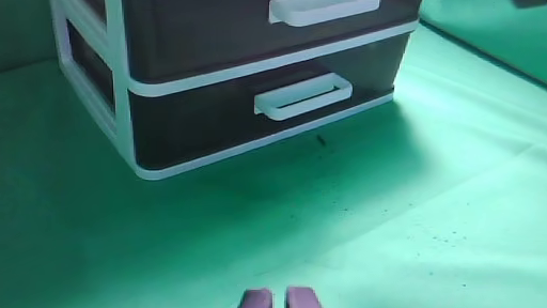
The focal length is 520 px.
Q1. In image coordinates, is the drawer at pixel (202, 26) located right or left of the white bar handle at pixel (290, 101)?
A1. left

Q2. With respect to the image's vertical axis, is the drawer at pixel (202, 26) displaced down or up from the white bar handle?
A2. up

